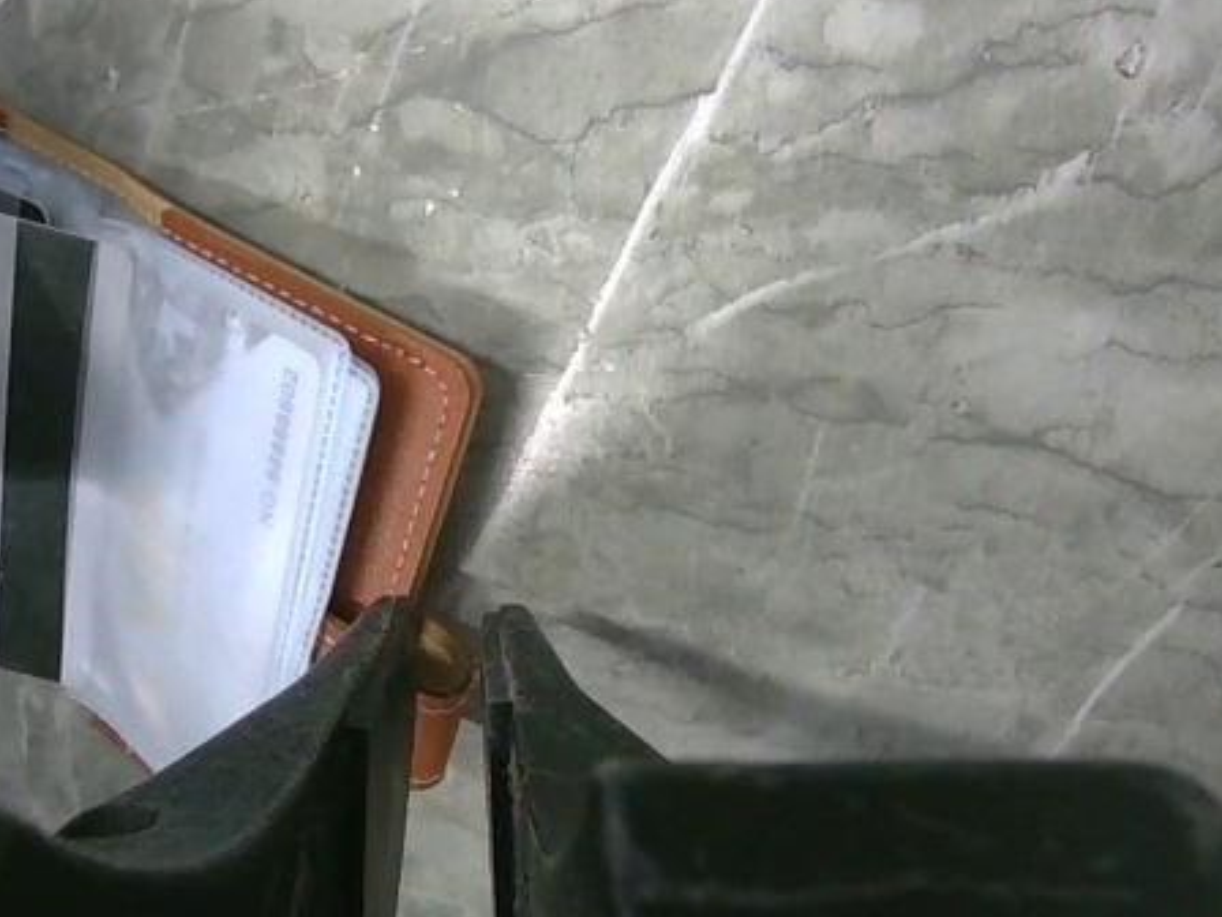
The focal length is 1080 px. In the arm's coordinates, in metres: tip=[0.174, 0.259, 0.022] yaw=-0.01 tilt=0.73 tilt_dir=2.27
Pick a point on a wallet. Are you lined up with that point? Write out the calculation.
Wallet: pixel (216, 440)
Where the gripper would land if lowered straight down: (513, 581)
Error right in the picture ≈ -0.041 m
Error up in the picture ≈ 0.020 m
Picture right, in the arm's axes = (cos(yaw), sin(yaw)) = (cos(-0.01), sin(-0.01)) = (1.000, -0.010)
Picture up, in the arm's axes = (-sin(yaw), cos(yaw)) = (0.010, 1.000)
Move = error right × picture right + error up × picture up = -0.041 × (1.000, -0.010) + 0.020 × (0.010, 1.000) = (-0.041, 0.020) m
New position = tip + move = (0.174, 0.259) + (-0.041, 0.020) = (0.133, 0.279) m
Distance to move = √((-0.041)² + 0.020²) = 0.046 m
Lined up (within 0.02 m)? 0.046 ≥ 0.02, so no
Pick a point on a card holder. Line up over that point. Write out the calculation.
Card holder: pixel (429, 386)
Where the gripper would land if lowered straight down: (513, 581)
Error right in the picture ≈ -0.008 m
Error up in the picture ≈ 0.031 m
Picture right, in the arm's axes = (cos(yaw), sin(yaw)) = (cos(-0.01), sin(-0.01)) = (1.000, -0.010)
Picture up, in the arm's axes = (-sin(yaw), cos(yaw)) = (0.010, 1.000)
Move = error right × picture right + error up × picture up = -0.008 × (1.000, -0.010) + 0.031 × (0.010, 1.000) = (-0.008, 0.031) m
New position = tip + move = (0.174, 0.259) + (-0.008, 0.031) = (0.166, 0.290) m
Distance to move = √((-0.008)² + 0.031²) = 0.032 m
Already lined up (within 0.02 m)? 0.032 ≥ 0.02, so no
